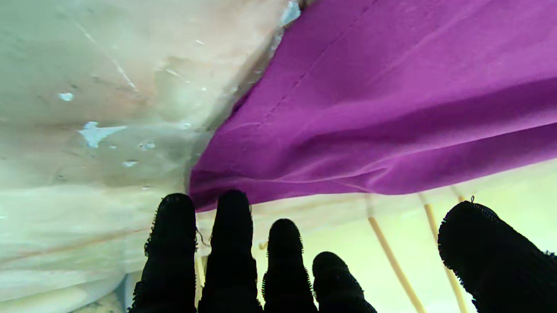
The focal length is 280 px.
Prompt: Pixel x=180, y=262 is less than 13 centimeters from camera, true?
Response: Yes.

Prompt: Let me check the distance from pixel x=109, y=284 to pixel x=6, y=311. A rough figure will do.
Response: About 10 centimeters.

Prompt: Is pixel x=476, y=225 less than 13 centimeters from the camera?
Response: Yes.

